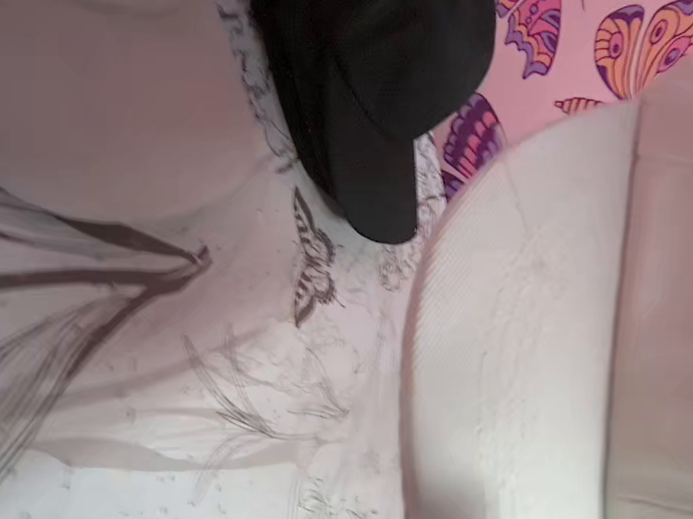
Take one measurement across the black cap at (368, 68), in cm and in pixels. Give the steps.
Actual size ≈ 15.2 cm
Endpoints: (276, 88), (492, 42)
Apparent size = √((492 - 276)² + (88 - 42)²) = 221 px
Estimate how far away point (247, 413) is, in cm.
27.3
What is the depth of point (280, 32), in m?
0.32
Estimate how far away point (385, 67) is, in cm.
33.3
